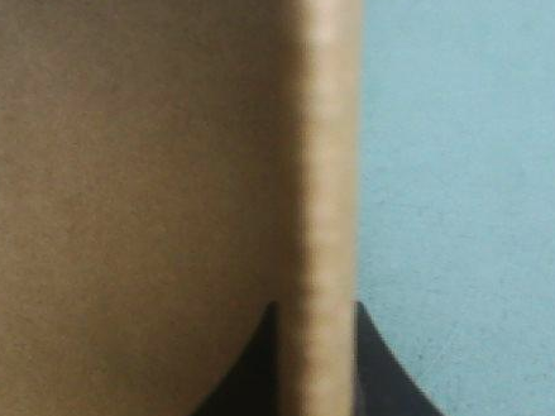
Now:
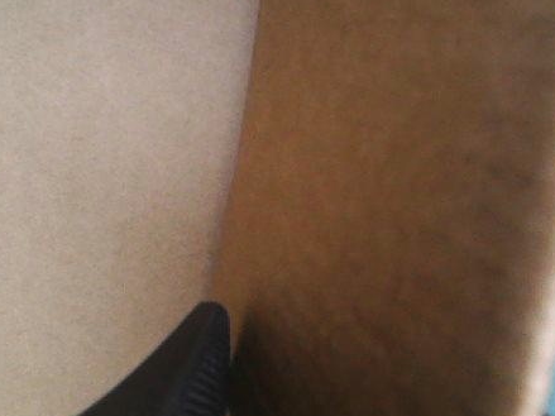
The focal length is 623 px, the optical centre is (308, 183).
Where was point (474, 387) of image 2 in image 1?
on the gripper
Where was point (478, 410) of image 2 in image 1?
on the gripper
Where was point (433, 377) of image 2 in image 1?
on the gripper
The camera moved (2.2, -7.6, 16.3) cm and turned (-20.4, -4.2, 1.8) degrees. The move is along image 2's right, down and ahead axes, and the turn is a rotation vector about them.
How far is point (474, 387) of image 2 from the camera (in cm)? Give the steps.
Match in image 1: it moves with the camera, so can't triangulate
Depth by eye ~ 6.1 cm
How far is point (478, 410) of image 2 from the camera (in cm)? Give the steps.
Match in image 1: it moves with the camera, so can't triangulate
Depth by eye ~ 6.1 cm
